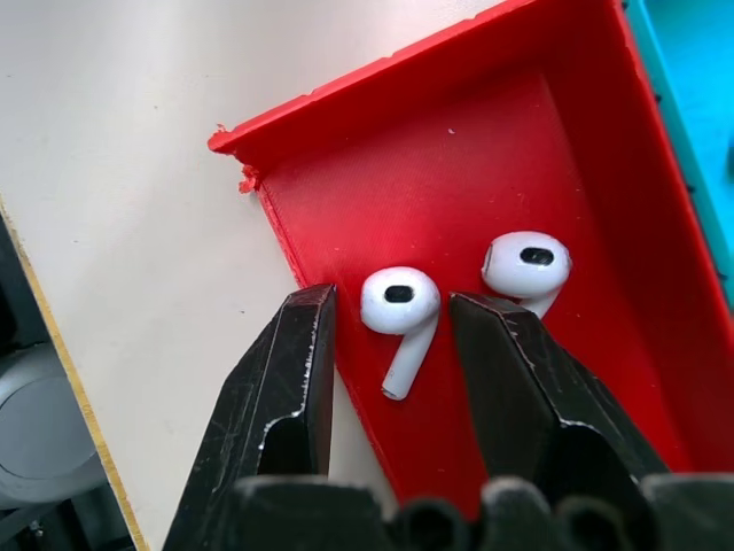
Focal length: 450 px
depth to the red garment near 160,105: Not visible
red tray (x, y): 482,150
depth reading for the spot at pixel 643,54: 7 centimetres
